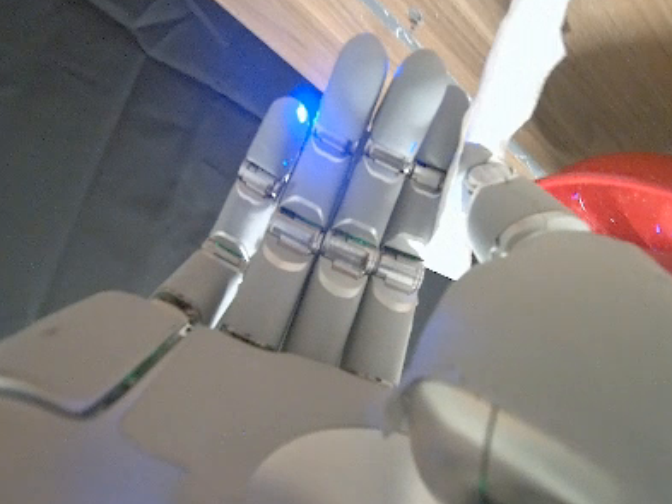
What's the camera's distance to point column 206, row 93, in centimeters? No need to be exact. 54 centimeters.
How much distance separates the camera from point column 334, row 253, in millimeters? Approximately 107 millimeters.
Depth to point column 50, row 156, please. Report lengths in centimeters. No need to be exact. I'd estimate 50 centimeters.
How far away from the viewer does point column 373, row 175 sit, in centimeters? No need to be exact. Around 11 centimeters.
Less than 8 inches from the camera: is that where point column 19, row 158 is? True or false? false
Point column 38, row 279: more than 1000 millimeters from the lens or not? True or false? false
